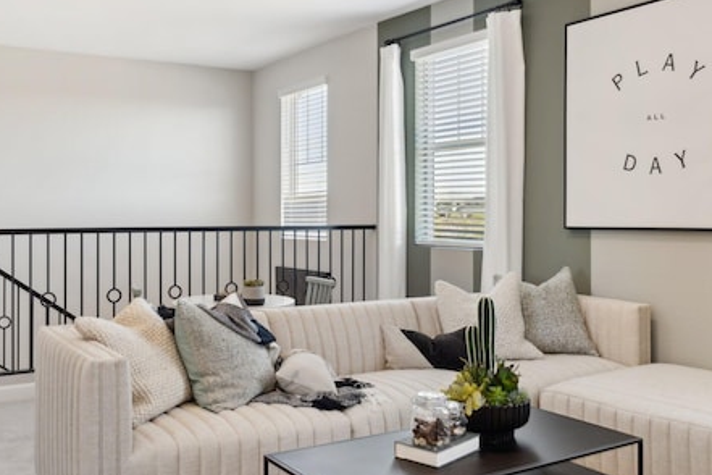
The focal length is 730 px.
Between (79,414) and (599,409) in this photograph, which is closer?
(79,414)

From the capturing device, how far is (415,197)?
536 cm

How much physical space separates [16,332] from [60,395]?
399cm

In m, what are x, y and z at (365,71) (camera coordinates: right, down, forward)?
(0.07, -1.32, 5.80)

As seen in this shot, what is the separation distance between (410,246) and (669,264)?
1.99 meters

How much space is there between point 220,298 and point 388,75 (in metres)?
2.23

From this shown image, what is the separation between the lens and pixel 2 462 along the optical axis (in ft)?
10.9

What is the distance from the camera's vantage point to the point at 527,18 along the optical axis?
4.48m

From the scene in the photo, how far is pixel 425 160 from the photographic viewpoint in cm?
529

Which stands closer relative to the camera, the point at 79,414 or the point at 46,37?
the point at 79,414

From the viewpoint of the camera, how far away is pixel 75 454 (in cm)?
246

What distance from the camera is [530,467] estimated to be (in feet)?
6.94

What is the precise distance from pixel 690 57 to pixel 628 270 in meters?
1.13

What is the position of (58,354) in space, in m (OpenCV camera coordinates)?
(-1.11, 0.44, 2.68)

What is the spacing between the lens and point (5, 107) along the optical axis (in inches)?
247

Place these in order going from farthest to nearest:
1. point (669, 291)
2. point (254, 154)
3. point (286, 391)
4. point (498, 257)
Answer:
point (254, 154) → point (498, 257) → point (669, 291) → point (286, 391)

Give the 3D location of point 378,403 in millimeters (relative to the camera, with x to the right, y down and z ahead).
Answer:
(89, 669, 3003)

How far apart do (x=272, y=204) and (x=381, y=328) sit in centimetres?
372

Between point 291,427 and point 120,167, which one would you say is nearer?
point 291,427

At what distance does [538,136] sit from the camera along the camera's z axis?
4.46 m

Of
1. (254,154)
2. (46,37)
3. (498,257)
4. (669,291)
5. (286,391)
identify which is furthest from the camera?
(254,154)

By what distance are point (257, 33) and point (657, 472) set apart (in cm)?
439

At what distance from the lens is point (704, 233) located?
3.65 m
